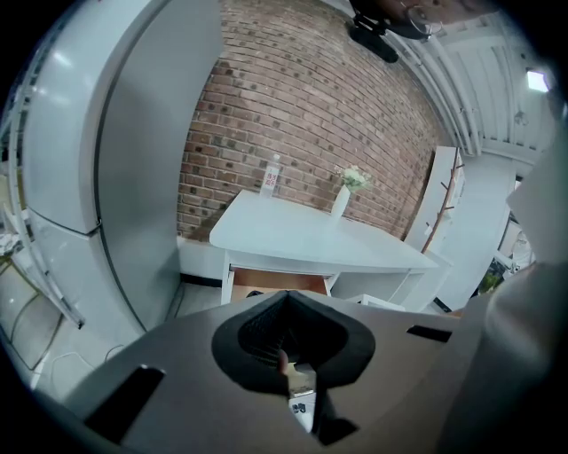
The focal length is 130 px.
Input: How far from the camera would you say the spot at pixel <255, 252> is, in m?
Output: The spot at pixel <255, 252> has a depth from the camera of 0.218m.
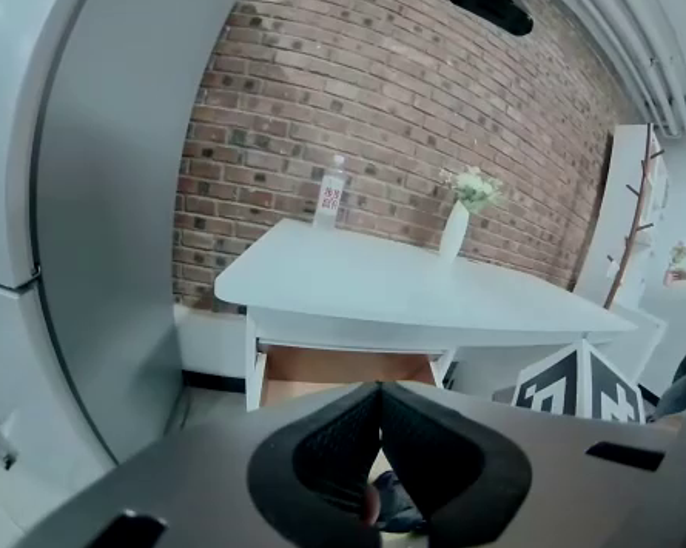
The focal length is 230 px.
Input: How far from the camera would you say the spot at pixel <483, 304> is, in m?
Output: The spot at pixel <483, 304> has a depth from the camera of 0.344m.
